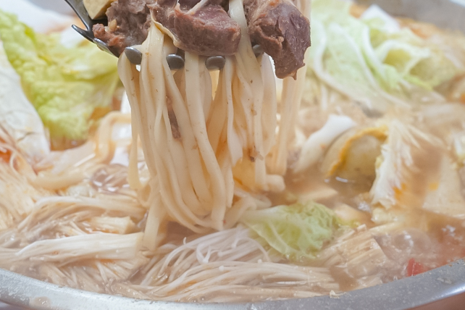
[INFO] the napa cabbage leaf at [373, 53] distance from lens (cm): 42.1
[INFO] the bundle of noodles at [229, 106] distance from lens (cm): 27.8
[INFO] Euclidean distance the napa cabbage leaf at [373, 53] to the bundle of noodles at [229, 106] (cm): 17.7
